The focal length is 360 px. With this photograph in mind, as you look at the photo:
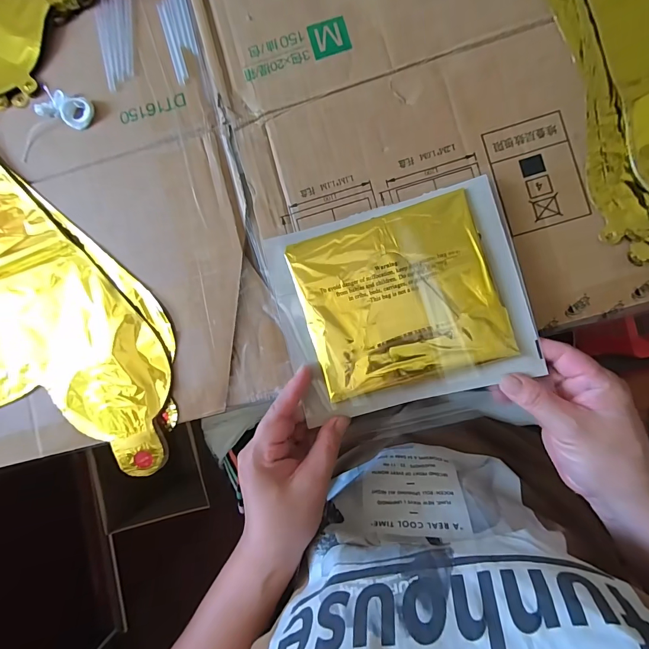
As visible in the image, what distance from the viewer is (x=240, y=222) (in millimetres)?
325

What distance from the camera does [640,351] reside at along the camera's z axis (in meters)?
0.526

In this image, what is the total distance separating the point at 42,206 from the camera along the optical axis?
34.6 cm

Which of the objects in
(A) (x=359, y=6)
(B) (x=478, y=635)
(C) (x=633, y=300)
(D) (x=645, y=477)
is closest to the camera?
(B) (x=478, y=635)

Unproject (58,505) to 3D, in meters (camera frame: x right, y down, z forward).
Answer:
(-0.699, 0.476, 0.960)

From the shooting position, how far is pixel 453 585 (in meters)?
0.197

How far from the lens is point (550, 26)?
30.3 centimetres

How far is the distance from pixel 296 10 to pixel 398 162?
0.563 ft

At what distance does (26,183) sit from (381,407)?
39.3 centimetres

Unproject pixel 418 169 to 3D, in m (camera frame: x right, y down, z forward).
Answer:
(0.080, -0.133, 0.312)

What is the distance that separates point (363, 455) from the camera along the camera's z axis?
397 mm

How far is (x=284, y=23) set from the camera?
0.331 m

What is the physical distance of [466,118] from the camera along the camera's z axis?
0.309 meters

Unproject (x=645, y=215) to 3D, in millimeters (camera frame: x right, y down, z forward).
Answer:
(259, -88, 294)

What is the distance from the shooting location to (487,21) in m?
0.309

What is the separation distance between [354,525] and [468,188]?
0.957ft

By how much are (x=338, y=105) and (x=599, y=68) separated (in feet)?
0.703

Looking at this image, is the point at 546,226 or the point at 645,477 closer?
the point at 645,477

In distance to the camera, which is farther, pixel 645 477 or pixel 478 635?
pixel 645 477

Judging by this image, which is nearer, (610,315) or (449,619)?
(449,619)

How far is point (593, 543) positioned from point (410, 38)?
0.460 meters

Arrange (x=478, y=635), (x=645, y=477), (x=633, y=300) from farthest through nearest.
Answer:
(x=633, y=300), (x=645, y=477), (x=478, y=635)

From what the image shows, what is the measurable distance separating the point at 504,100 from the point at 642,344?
0.438m
